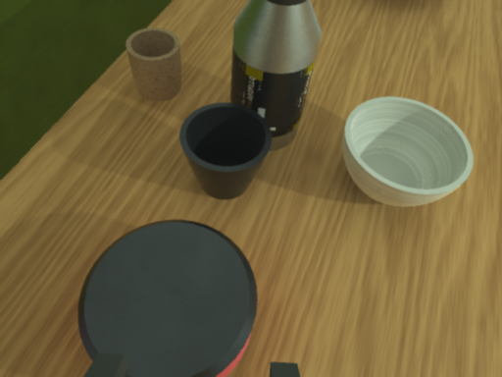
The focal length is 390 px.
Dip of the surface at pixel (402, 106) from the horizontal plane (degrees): 82
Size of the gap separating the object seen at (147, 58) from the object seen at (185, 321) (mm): 124
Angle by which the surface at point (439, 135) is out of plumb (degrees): 15
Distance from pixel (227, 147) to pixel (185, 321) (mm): 127
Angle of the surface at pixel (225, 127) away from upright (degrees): 12
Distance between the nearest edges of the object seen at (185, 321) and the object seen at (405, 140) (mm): 87
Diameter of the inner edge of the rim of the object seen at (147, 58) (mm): 32
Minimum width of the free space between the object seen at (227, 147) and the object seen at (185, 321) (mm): 29
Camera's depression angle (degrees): 55
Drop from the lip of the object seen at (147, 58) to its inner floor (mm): 38
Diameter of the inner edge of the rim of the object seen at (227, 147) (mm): 48
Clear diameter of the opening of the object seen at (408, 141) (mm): 74
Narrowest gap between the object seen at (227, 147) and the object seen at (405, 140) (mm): 47
